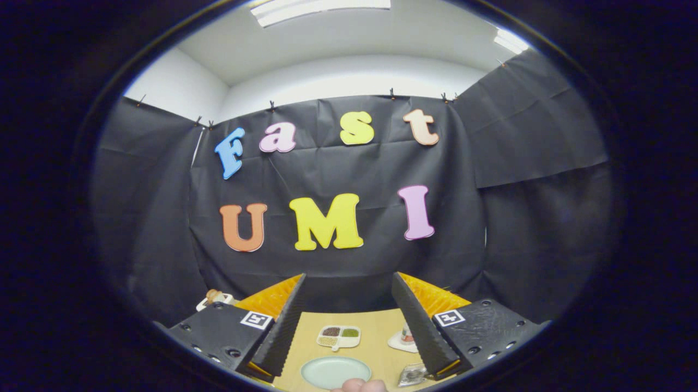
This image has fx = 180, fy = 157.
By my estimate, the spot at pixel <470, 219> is 31 inches from the camera.
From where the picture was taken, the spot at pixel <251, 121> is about 32 inches away.
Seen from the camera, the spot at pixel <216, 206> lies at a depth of 30 inches.
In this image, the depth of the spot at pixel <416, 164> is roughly 33 inches.
